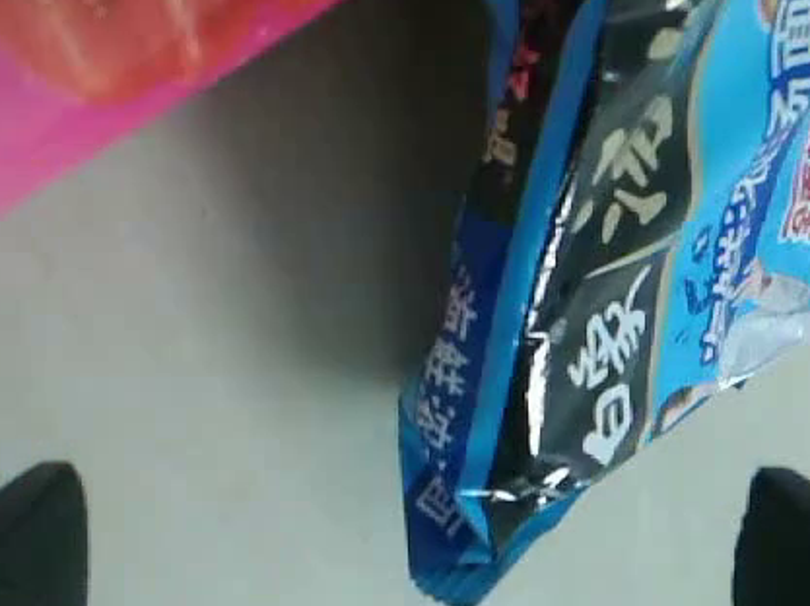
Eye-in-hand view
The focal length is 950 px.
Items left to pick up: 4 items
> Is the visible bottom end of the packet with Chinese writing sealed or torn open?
Sealed
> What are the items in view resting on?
They are resting on a plain, pale grey surface.
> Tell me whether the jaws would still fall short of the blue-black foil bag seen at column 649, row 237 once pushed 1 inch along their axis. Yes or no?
yes
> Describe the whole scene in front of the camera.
A glossy packet with Chinese lettering lies on a plain pale surface, running off the upper right of the view. Part of a bright pink and red item shows in the upper left corner. Dark gripper tips are visible at the lower left and lower right edges.
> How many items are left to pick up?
4 items
